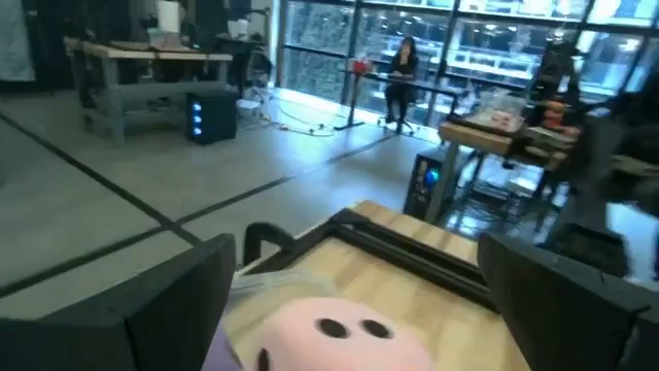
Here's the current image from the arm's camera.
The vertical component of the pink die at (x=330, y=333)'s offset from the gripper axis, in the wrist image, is 6 cm down.
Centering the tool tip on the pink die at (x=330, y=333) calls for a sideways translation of 1 cm to the left.
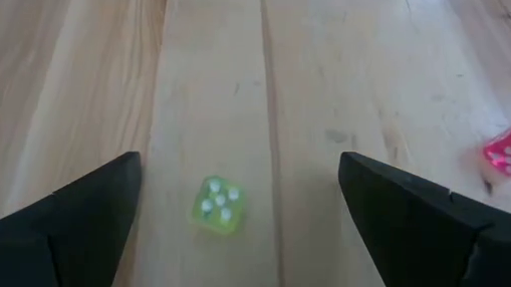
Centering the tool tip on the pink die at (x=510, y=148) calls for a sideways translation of 9 cm to the right.
